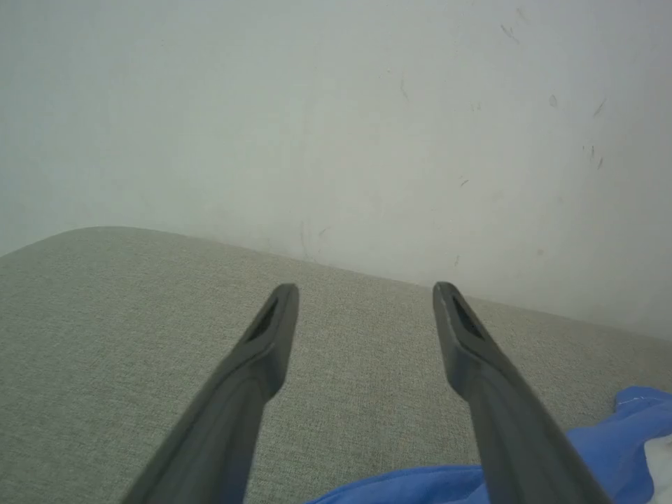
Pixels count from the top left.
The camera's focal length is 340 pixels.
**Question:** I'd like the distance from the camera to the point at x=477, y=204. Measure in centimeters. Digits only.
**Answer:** 49.8

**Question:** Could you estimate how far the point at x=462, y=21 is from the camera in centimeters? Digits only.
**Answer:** 40.0

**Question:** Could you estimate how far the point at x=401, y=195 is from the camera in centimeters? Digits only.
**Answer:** 51.6

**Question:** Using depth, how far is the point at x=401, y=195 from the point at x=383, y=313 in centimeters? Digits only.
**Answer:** 22.8

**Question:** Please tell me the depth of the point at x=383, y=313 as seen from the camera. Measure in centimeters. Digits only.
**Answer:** 35.2

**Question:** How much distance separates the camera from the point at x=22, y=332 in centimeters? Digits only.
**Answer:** 28.5

